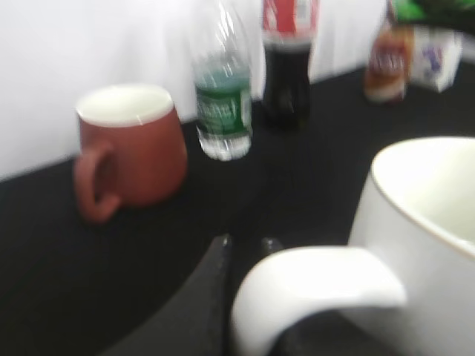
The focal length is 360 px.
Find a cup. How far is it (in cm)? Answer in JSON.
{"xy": [130, 165], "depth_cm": 27.7}
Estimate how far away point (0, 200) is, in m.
0.315
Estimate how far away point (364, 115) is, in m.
0.446
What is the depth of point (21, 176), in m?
0.348
